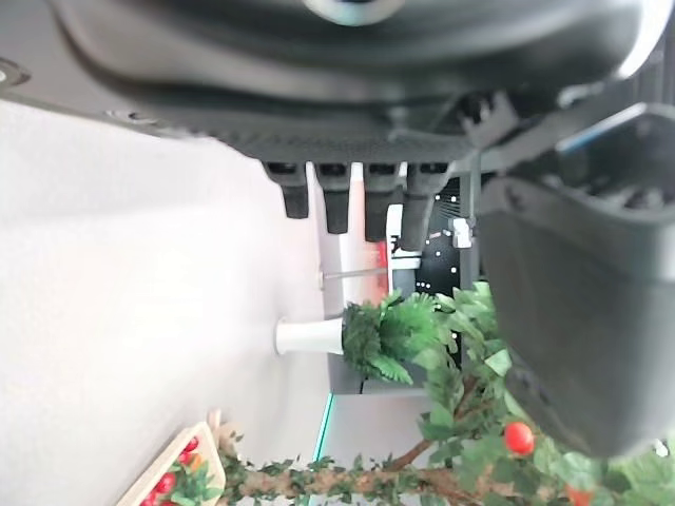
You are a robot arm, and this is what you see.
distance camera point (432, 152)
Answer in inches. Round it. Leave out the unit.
3
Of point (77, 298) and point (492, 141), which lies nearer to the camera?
point (492, 141)
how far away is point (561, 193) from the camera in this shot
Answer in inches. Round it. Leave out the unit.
2
